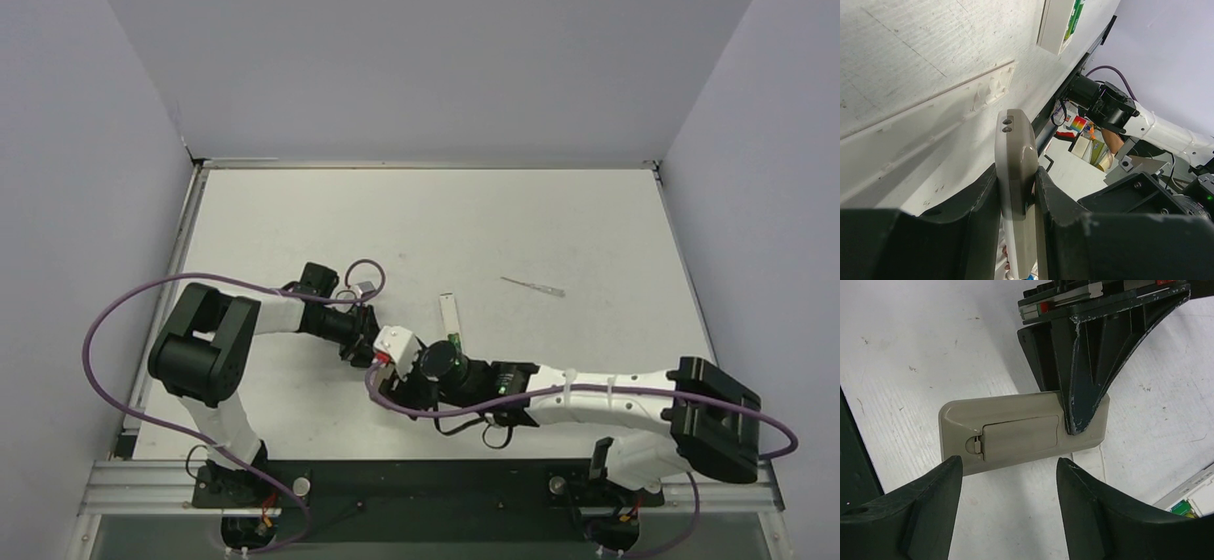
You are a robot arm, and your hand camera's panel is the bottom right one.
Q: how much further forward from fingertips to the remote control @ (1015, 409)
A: Around 1.6in to go.
